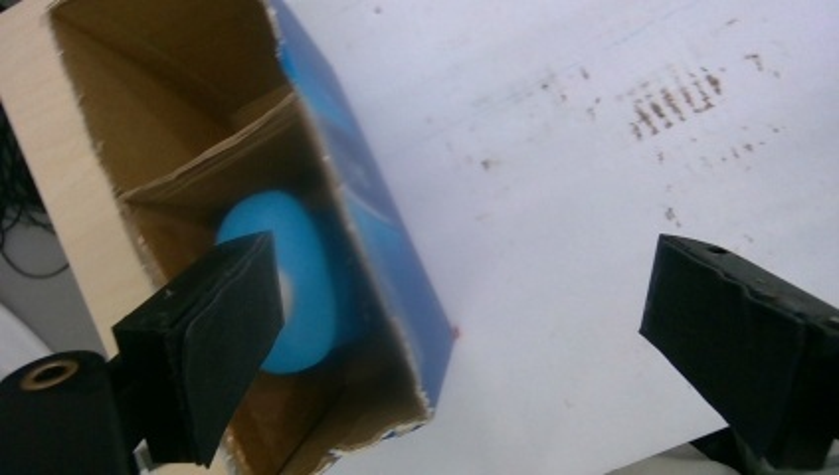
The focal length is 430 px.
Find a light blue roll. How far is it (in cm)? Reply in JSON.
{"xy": [325, 321], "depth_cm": 18.6}
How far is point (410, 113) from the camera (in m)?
0.347
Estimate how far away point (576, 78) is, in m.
0.333
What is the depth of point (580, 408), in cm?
33.0
